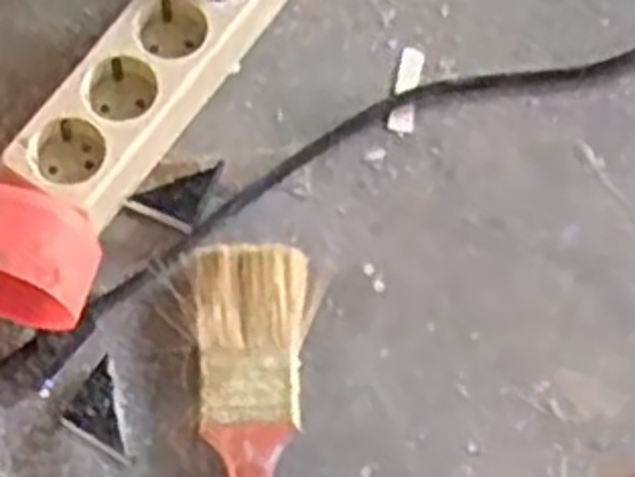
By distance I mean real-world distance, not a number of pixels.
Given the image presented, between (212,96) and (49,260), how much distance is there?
15.3 centimetres

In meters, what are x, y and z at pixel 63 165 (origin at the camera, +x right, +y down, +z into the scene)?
(-0.131, -0.038, 0.631)

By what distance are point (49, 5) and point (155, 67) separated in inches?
3.96

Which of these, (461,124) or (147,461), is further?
(461,124)

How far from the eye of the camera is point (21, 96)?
0.670 m

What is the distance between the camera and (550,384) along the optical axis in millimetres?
620

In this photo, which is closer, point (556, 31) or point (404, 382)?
point (404, 382)

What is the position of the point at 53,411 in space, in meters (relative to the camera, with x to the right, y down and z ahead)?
(-0.131, 0.086, 0.601)

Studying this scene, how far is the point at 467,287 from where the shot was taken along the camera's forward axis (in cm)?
64.1

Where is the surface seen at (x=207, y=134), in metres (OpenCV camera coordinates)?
(-0.059, -0.056, 0.667)

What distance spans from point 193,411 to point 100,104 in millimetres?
171

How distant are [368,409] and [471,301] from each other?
79 millimetres

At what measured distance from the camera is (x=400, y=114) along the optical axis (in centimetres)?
67.6

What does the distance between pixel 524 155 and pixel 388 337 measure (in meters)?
0.127

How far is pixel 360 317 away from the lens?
2.067 feet

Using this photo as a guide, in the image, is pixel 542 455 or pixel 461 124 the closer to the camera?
pixel 542 455

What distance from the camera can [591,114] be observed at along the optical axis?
68.0 cm

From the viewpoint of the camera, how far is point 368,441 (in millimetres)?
607

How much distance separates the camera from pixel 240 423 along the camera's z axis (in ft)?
1.933

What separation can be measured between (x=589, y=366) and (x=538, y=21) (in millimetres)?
201

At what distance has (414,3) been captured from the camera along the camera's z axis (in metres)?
0.707
